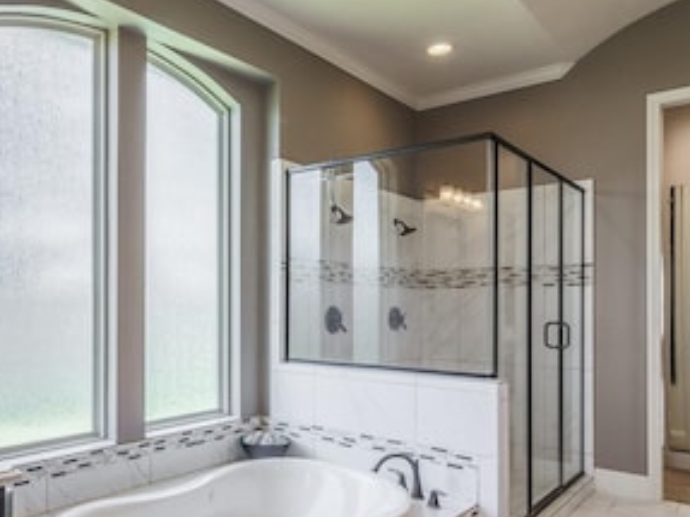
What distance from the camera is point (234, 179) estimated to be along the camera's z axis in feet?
10.9

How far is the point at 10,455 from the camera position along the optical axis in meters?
2.18

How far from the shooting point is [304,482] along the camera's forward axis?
286 cm

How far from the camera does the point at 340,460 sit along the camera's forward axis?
311 centimetres

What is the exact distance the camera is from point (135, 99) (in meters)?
2.73

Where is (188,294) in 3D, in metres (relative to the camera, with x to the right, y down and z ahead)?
(-0.82, 0.19, 3.09)

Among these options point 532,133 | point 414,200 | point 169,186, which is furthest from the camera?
point 532,133

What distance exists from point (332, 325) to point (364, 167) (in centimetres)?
88

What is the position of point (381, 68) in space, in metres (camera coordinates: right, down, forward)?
(0.18, -1.21, 4.24)

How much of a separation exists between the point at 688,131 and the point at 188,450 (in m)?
3.87

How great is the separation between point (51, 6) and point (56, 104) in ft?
1.25

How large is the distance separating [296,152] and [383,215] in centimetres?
61

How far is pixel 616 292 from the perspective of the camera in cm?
416

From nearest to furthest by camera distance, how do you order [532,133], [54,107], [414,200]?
[54,107] < [414,200] < [532,133]

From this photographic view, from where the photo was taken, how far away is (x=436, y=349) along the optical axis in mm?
3357

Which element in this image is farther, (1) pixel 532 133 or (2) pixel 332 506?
(1) pixel 532 133

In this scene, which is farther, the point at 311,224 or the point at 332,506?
the point at 311,224

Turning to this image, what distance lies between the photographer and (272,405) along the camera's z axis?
336cm

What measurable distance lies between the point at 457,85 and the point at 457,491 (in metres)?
2.90

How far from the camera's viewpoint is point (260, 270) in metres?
3.43

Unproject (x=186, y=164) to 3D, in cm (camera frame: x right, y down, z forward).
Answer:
(-84, -48, 313)

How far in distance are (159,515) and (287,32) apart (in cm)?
258

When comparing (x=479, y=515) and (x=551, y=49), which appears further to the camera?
(x=551, y=49)
